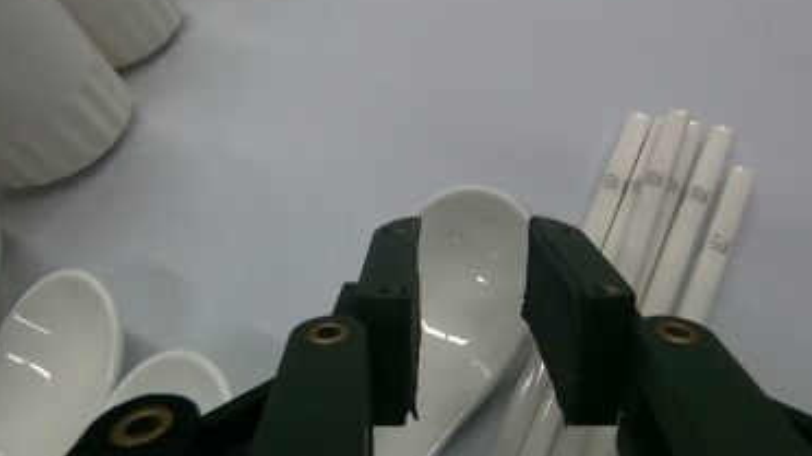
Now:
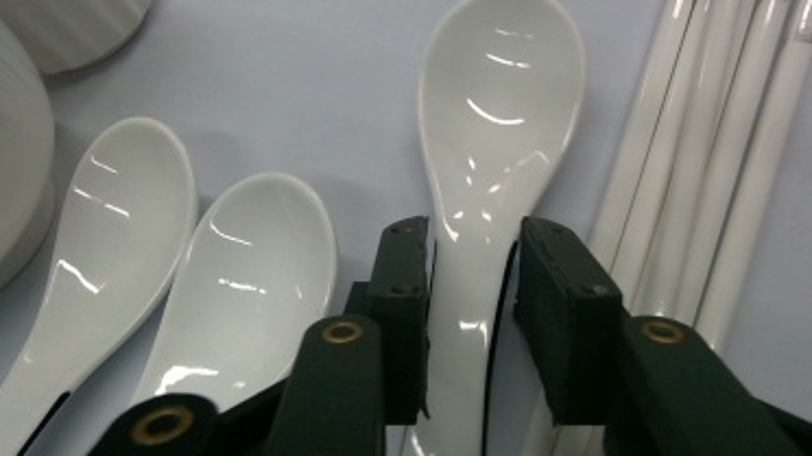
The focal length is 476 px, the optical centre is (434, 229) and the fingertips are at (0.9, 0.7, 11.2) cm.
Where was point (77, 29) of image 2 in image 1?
[46, 153]
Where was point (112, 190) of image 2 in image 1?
[35, 349]
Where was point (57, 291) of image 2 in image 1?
out of view
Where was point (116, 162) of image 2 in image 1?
[43, 319]
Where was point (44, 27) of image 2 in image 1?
[13, 153]
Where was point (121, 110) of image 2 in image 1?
[79, 232]
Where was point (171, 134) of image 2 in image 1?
[102, 290]
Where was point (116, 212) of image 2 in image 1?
[37, 373]
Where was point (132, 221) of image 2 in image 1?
[51, 383]
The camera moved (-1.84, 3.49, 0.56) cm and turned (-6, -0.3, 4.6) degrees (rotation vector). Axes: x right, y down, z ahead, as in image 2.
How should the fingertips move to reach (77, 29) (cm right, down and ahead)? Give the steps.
Same point in image 1: (46, 153)
Lens distortion: small
Without the rotation = (46, 153) rotated by (6, 0.3, -4.6) degrees = (36, 133)
Shift in y = 133 - 29 = 104 px
Pixels from centre = 133 - 229 = -96 px
Depth = (focal length · move down - pixels from centre · move ahead) / shift = (476 · 3.49 - (-96) · 0.56) / 104 = (1661.24 - (-53.76)) / 104 = 1715 / 104 = 16.5 cm
Right of the camera ≈ -12.6 cm
Down from the camera ≈ -7.0 cm
From the fingertips = (right, down, depth) - fingertips = (-12.6, -7.0, 16.5) - (0.9, 0.7, 11.2) = (-13.5, -7.7, 5.3) cm
Would the fingertips close on that exact spot? no
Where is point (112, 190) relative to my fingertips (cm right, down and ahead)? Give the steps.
Same point in image 1: (35, 349)
Lens distortion: small
Without the rotation = (35, 349) rotated by (6, 0.3, -4.6) degrees = (57, 327)
Shift in y = 327 - 190 = 137 px
Pixels from centre = 327 - 229 = 98 px
Depth = (focal length · move down - pixels from centre · move ahead) / shift = (476 · 3.49 - 98 · 0.56) / 137 = (1661.24 - 54.88) / 137 = 1606.36 / 137 = 11.7 cm
Right of the camera = (x - centre x) · depth / focal length = (112 - 434) · 11.7 / 476 = -7.9 cm
Down from the camera = (y - centre y) · depth / focal length = (190 - 229) · 11.7 / 476 = -1.0 cm
From the fingertips = (right, down, depth) - fingertips = (-7.9, -1.0, 11.7) - (0.9, 0.7, 11.2) = (-8.8, -1.7, 0.5) cm
Would the fingertips close on that exact spot? no
